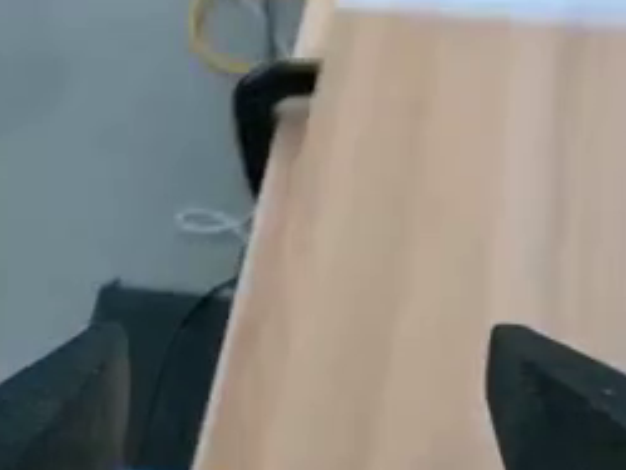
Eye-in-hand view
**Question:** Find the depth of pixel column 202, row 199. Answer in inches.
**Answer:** It's about 56.7 in away.

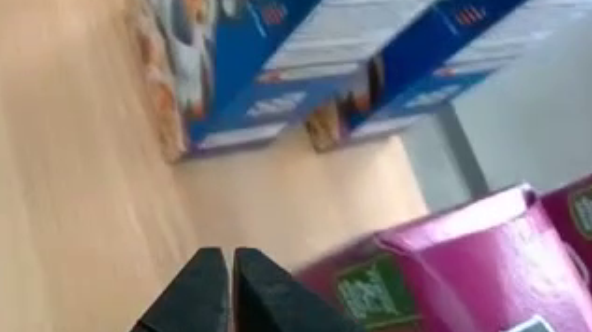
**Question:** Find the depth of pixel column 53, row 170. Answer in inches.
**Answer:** It's about 8.1 in away.

